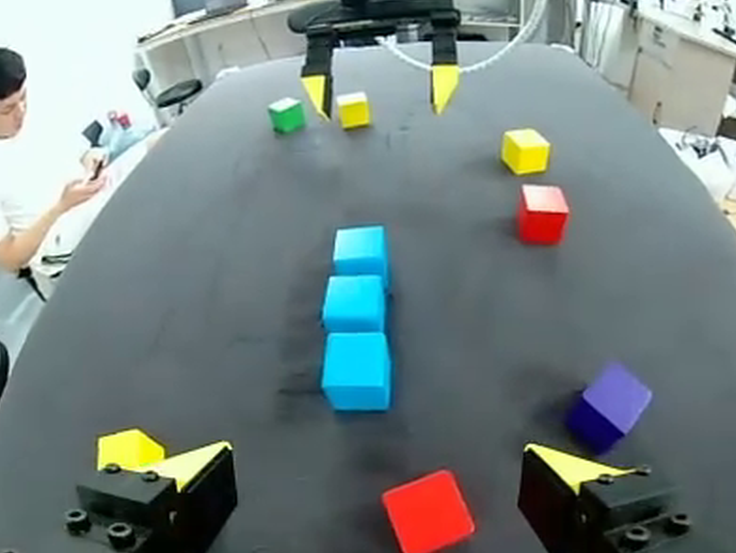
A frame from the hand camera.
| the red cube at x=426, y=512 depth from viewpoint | 13.6 centimeters |
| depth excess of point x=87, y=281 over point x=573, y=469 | 23.5 centimeters |
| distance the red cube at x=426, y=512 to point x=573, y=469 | 8.0 centimeters |
